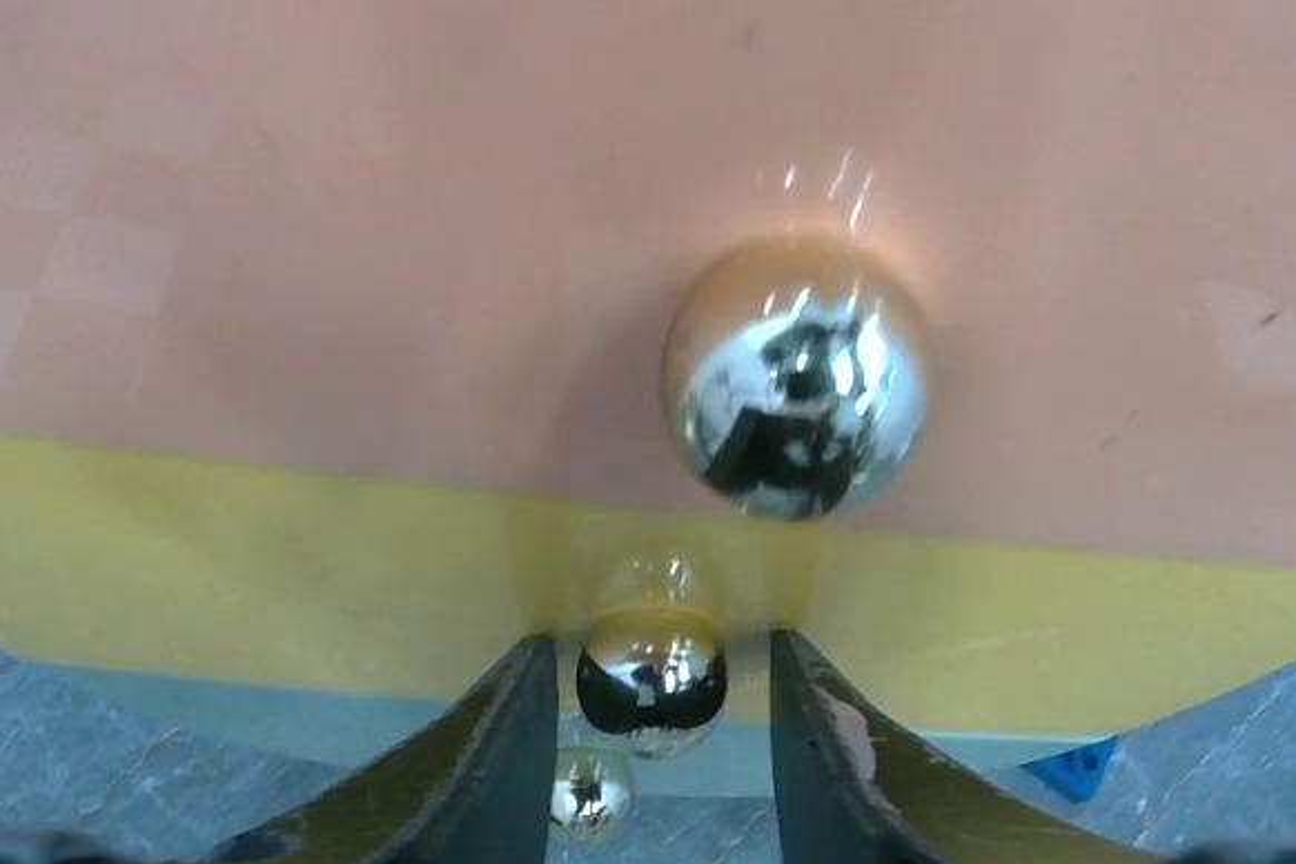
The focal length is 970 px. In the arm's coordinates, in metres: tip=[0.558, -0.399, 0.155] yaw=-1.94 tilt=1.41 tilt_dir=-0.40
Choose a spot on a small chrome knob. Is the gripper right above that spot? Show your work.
Small chrome knob: pixel (800, 344)
Spot straight below the gripper: (662, 657)
Error right in the picture ≈ 0.001 m
Error up in the picture ≈ 0.001 m
Picture right, in the arm's axes = (cos(yaw), sin(yaw)) = (cos(-1.94), sin(-1.94)) = (-0.361, -0.933)
Picture up, in the arm's axes = (-sin(yaw), cos(yaw)) = (0.933, -0.361)
Move = error right × picture right + error up × picture up = 0.001 × (-0.361, -0.933) + 0.001 × (0.933, -0.361) = (0.001, -0.001) m
Target = tip + move = (0.558, -0.399) + (0.001, -0.001) = (0.559, -0.400) m
Length of the move = √(0.001² + (-0.001)²) = 0.001 m
Lined up (within 0.02 m)? 0.001 < 0.02, so yes
